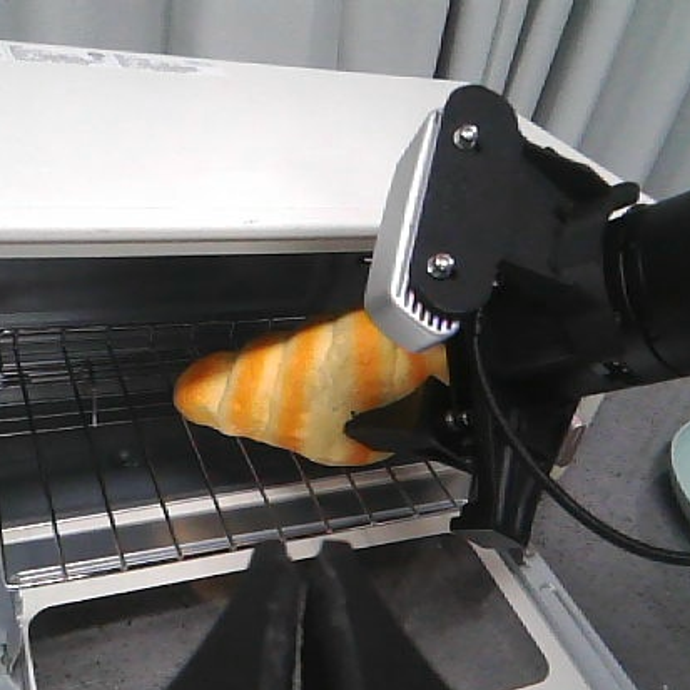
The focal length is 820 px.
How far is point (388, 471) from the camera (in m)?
0.453
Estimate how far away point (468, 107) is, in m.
0.224
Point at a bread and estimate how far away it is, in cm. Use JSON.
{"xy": [289, 391], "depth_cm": 37.5}
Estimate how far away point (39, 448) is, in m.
0.424
